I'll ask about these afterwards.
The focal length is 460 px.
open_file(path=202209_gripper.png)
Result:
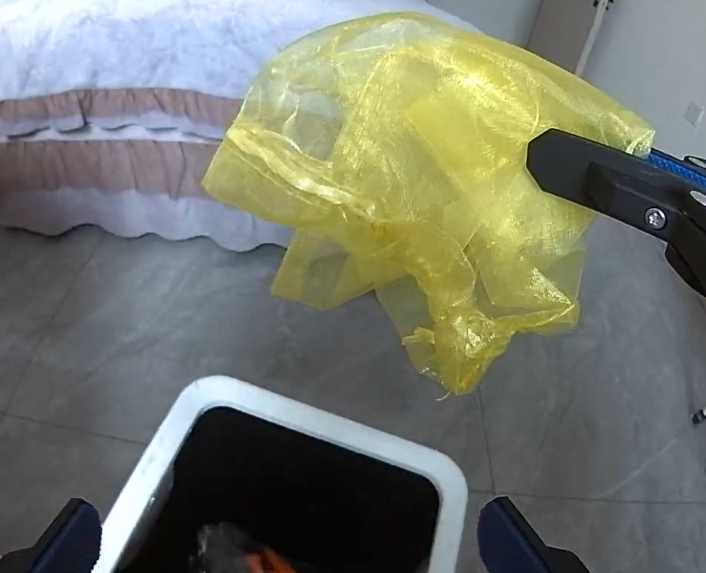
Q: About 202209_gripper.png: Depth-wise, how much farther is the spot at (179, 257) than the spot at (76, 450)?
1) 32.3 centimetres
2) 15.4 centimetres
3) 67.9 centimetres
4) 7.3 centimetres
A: 1
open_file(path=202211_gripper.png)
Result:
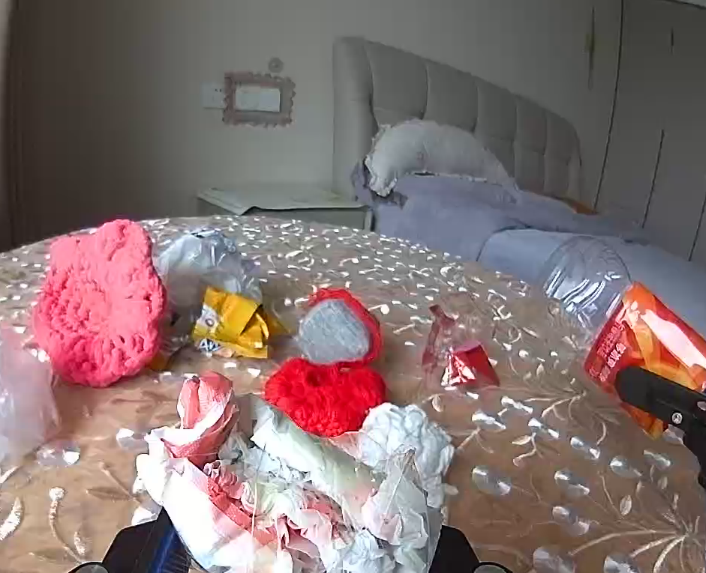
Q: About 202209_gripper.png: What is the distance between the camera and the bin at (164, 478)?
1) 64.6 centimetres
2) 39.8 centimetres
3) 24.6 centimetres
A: 3
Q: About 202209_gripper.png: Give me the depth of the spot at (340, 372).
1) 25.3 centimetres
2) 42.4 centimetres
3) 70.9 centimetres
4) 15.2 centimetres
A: 3
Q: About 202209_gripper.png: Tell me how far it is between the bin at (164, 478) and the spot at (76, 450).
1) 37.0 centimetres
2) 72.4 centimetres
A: 1
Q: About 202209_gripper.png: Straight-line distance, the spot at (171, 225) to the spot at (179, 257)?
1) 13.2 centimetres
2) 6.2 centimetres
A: 2
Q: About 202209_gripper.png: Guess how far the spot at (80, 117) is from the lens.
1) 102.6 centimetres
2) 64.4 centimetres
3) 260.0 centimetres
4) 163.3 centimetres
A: 2
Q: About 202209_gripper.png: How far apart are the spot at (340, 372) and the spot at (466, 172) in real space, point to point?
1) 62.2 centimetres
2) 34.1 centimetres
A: 1
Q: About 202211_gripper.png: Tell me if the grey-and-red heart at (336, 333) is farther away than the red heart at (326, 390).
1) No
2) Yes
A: 2
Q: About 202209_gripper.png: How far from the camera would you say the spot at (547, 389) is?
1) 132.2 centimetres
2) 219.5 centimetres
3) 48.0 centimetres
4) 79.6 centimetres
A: 4
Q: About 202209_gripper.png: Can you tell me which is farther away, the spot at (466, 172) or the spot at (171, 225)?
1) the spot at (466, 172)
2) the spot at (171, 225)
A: 2
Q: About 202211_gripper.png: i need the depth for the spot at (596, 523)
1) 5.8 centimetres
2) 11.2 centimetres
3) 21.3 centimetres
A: 3
